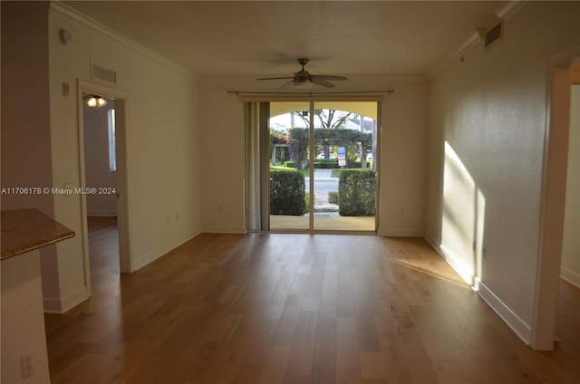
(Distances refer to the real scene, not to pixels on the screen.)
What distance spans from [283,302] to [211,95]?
4.28m

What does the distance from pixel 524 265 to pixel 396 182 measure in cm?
377

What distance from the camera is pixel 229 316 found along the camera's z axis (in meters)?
3.48

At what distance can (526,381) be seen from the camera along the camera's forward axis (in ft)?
8.19

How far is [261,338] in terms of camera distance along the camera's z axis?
3078 mm

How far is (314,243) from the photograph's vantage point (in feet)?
20.6

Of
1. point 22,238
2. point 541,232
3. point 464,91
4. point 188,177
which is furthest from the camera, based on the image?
point 188,177

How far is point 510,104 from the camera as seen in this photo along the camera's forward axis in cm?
337

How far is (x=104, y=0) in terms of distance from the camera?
334 cm

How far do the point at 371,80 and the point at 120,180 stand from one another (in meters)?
4.17

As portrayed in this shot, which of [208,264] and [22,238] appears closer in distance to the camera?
[22,238]

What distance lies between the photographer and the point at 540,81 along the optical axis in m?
2.89

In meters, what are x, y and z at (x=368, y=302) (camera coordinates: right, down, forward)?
(0.74, 1.04, 3.82)

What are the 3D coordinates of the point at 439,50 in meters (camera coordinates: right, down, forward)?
(1.82, -1.73, 4.94)

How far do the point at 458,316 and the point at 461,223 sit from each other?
1.52 metres

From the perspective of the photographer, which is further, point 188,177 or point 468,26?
point 188,177

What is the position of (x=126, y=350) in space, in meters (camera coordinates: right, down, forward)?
(-1.16, 1.13, 2.88)

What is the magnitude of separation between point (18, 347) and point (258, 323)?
5.94ft

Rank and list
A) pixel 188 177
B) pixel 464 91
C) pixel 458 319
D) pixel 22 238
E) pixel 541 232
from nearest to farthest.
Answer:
pixel 22 238 → pixel 541 232 → pixel 458 319 → pixel 464 91 → pixel 188 177

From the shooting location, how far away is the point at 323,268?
16.1ft

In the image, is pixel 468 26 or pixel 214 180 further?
pixel 214 180

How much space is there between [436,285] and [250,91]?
429 centimetres

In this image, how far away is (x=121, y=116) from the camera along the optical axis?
4.59 meters
